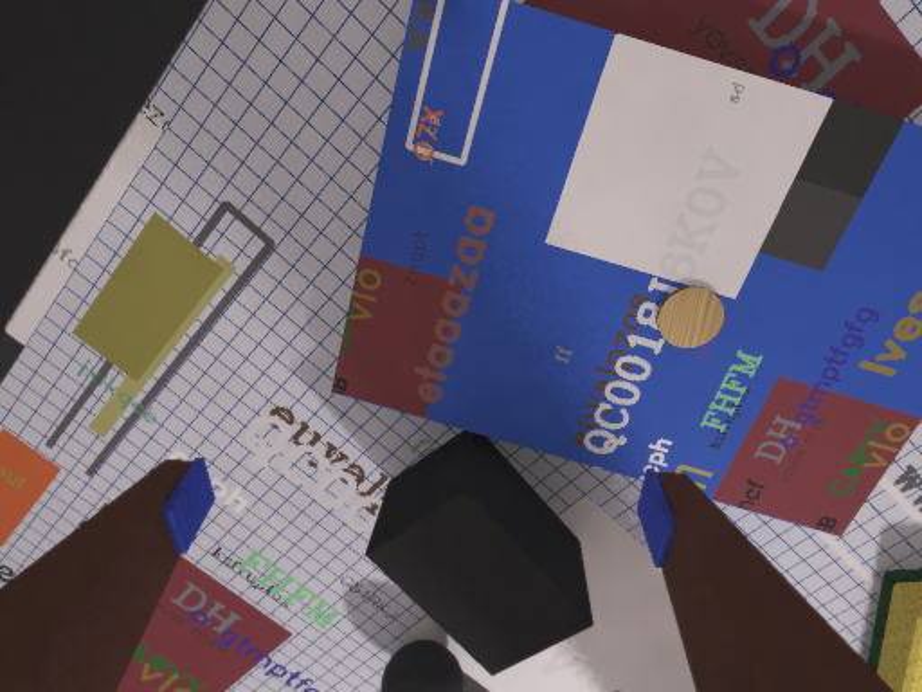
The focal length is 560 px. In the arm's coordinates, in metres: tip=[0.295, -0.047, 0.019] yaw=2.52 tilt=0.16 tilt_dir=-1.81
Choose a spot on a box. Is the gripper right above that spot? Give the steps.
Box: pixel (481, 554)
Where the gripper would land: (455, 352)
Gap right in the picture ~ 0.014 m
Gap up in the picture ~ -0.065 m
Picture right, in the arm's axes = (cos(yaw), sin(yaw)) = (cos(2.52), sin(2.52)) = (-0.813, 0.582)
Picture up, in the arm's axes = (-sin(yaw), cos(yaw)) = (-0.582, -0.813)
Move = gap right * picture right + gap up * picture up = 0.014 * (-0.813, 0.582) + (-0.065) * (-0.582, -0.813) = (0.026, 0.061) m
Target = tip + move = (0.295, -0.047) + (0.026, 0.061) = (0.321, 0.014) m
Length of the move = sqrt(0.026**2 + 0.061**2) = 0.066 m
Lined up (within 0.02 m)? 0.066 >= 0.02, so no
